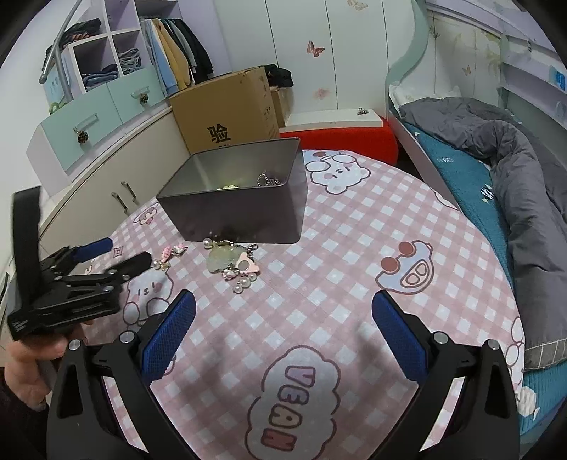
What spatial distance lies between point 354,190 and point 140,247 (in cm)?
28.8

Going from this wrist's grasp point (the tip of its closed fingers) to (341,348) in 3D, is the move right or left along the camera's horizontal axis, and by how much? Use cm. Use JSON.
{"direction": "right", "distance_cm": 4.1}

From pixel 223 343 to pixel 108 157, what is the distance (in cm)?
84.2

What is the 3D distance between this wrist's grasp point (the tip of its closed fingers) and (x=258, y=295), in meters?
0.058

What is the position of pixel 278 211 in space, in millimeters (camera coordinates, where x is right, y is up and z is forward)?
(-4, 16, 183)

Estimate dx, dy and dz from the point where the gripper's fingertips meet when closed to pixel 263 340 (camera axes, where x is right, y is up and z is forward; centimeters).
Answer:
(-1.6, -4.7, 2.2)

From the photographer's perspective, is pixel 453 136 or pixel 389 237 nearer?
pixel 389 237

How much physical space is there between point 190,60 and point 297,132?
861 mm

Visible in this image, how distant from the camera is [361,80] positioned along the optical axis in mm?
1217

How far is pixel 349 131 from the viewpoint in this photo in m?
1.212

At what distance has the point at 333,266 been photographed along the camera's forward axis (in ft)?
0.606

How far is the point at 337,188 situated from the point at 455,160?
884mm

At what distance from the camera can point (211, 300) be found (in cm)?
18.3

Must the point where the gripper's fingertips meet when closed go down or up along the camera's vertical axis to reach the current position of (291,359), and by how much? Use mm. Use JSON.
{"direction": "down", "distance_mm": 55}

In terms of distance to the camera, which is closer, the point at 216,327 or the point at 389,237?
the point at 216,327

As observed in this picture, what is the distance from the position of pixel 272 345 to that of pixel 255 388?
0.121 ft

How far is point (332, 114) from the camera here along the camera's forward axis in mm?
1341

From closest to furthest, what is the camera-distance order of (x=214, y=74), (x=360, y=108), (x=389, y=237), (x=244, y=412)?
1. (x=244, y=412)
2. (x=389, y=237)
3. (x=214, y=74)
4. (x=360, y=108)

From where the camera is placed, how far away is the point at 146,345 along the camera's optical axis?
2.44 inches

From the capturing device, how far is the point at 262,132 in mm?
967

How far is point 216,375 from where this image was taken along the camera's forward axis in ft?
0.443

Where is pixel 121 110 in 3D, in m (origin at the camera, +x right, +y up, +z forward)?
(-0.736, 0.549, 0.680)

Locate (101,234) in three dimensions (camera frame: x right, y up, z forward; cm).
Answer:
(-65.1, -1.3, 58.5)

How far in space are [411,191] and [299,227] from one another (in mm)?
145

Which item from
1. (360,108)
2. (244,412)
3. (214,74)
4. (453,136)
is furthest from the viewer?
(360,108)

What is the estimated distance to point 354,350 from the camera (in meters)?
0.132

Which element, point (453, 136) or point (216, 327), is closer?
point (216, 327)
